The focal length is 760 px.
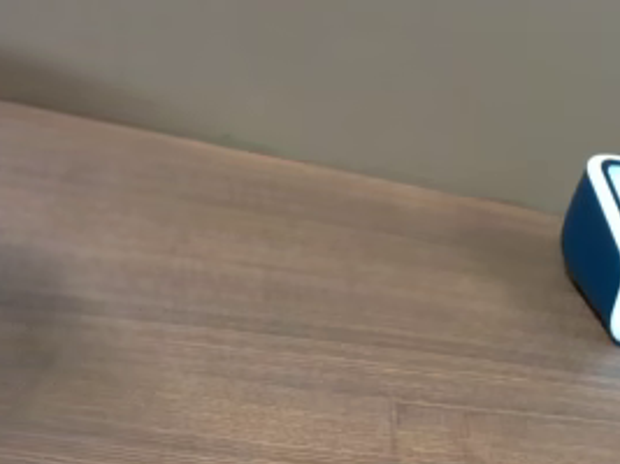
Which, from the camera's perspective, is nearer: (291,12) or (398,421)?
(398,421)

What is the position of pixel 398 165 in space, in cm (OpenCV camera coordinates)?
(7.5, -5.4, 62.8)

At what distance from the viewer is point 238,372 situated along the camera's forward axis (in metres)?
0.382

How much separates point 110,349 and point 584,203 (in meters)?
0.316

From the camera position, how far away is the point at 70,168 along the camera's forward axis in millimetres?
538

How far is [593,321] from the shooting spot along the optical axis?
0.485 metres

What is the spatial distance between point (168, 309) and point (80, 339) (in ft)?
0.160

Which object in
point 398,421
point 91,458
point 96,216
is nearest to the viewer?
point 91,458

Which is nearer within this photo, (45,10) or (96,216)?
(96,216)

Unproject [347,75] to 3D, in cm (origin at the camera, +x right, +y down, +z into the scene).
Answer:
(3.1, -12.0, 59.4)

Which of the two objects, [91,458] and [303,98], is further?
[303,98]

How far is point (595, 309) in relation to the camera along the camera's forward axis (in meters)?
0.498

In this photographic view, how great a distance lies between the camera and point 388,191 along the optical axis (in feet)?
1.976

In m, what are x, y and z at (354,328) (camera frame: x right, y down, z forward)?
(0.027, 0.055, 0.433)

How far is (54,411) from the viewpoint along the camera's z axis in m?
0.342

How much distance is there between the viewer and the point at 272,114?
2.018 ft

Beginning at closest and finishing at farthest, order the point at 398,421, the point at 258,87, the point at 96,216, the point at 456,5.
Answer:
the point at 398,421, the point at 96,216, the point at 456,5, the point at 258,87

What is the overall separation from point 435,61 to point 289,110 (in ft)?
0.395

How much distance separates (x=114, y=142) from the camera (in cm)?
58.7

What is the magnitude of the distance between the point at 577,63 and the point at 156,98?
326mm

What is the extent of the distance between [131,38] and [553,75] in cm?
31.8

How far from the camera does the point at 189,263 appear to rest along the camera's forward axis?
18.24 inches
